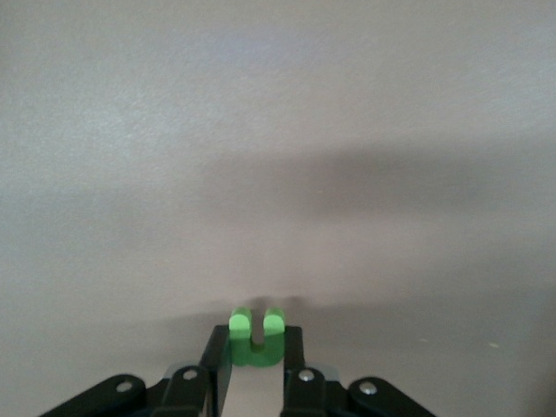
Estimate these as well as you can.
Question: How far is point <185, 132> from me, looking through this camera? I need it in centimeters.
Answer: 16.3 centimeters

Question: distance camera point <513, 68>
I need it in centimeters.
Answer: 15.0 centimeters

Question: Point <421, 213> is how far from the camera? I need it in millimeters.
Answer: 162 millimeters

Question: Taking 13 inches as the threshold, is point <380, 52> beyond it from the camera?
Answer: no

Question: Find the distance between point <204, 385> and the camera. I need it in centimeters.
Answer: 11.3 centimeters

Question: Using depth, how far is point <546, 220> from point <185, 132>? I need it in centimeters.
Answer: 16.6 centimeters

